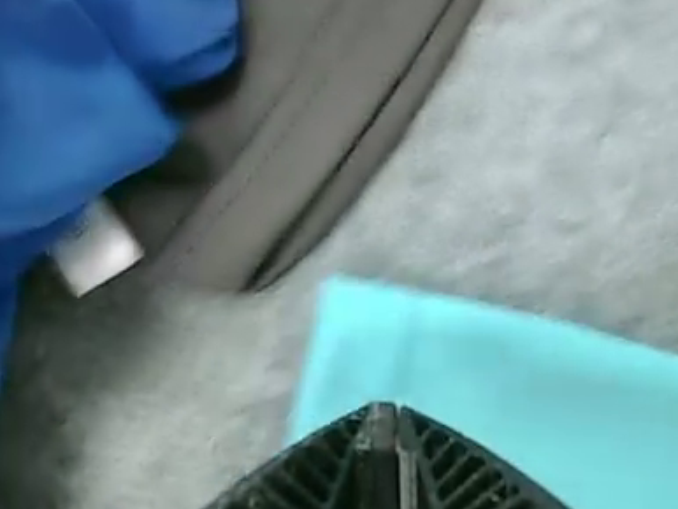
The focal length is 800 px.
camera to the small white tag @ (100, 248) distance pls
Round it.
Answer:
0.15 metres
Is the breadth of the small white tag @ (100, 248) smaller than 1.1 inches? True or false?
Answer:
true
